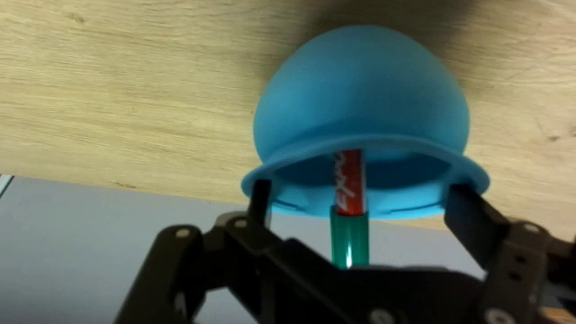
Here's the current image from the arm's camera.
Which is the far one, pixel (24, 127) or the blue bowl at (360, 90)? Tell me briefly.
Pixel (24, 127) is further away.

Tell me which of pixel (521, 256) and pixel (557, 219) sits nearer to the lens. Tell me briefly.
Going with pixel (521, 256).

what is distance of pixel (510, 240) to the camera
Tell me briefly.
104 mm or so.

I'm checking: pixel (500, 62) further than 330 mm from the camera? (yes/no)
No.

Roughly how far is pixel (521, 256) from pixel (549, 144) in the actual scene? Tell me briefly.
About 242 mm apart.

Tell me how far it is between pixel (500, 62) and the blue bowl at (360, 90). Tell me briefly.
I'd say 142 mm.

From where this photo was taken, how far away is pixel (549, 144)? Tell me briefly.
The depth is 276 mm.

Range to pixel (72, 76)? Tell me briefly.
Estimated at 267 mm.

